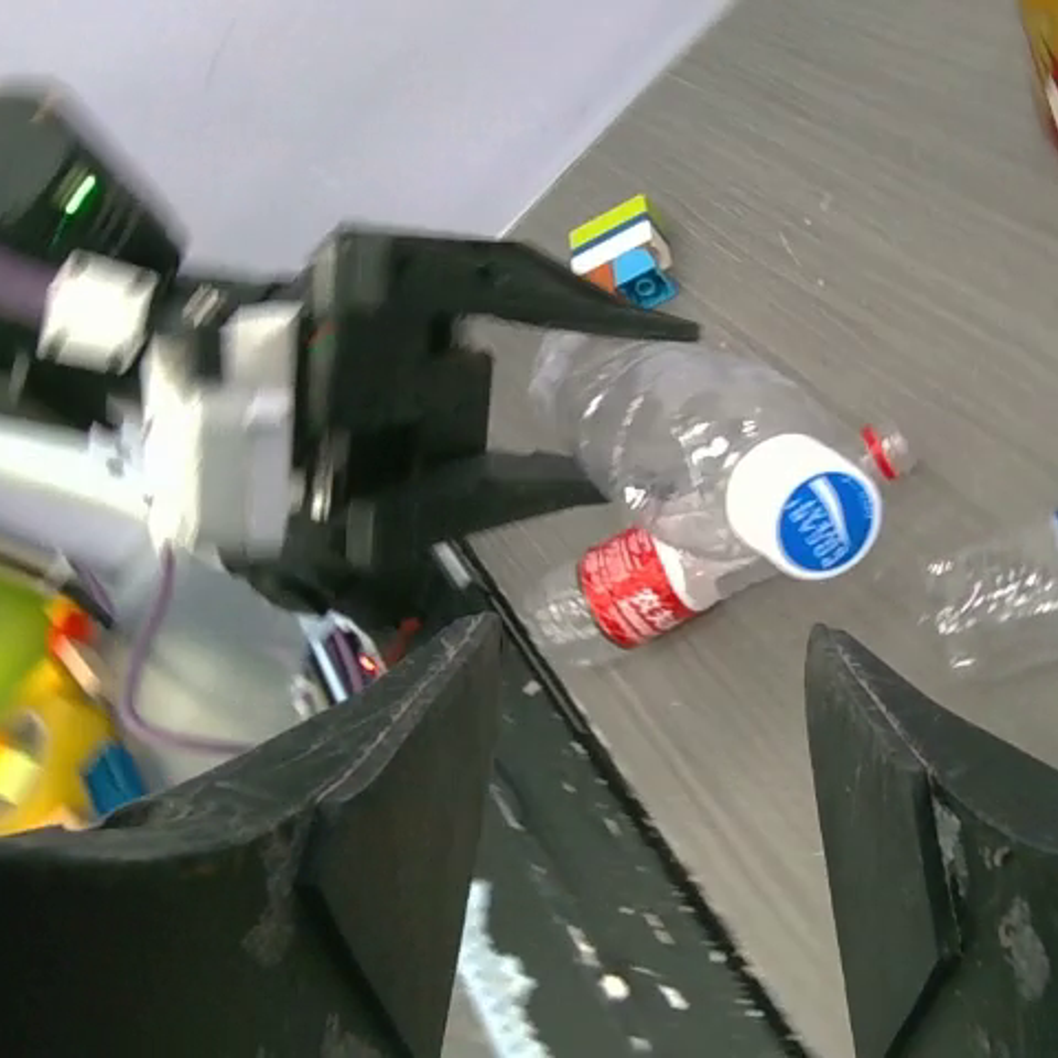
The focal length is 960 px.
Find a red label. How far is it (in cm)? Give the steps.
Location: (638, 607)
Opposite edges: (607, 540), (655, 636)
Size in the image = sqrt((655 - 607)**2 + (636 - 540)**2) = 107 px
Real size ~ 5.8 cm
Depth = focal length * real size / size in the image = 960 * 5.8 / 107 = 52.0 cm
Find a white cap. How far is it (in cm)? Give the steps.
Location: (801, 490)
Opposite edges: (734, 466), (868, 546)
Size in the image = sqrt((868 - 734)**2 + (546 - 466)**2) = 156 px
Real size ~ 3.7 cm
Depth = focal length * real size / size in the image = 960 * 3.7 / 156 = 22.8 cm
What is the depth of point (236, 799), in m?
0.076
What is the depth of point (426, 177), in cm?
81.2
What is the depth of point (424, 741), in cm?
10.1
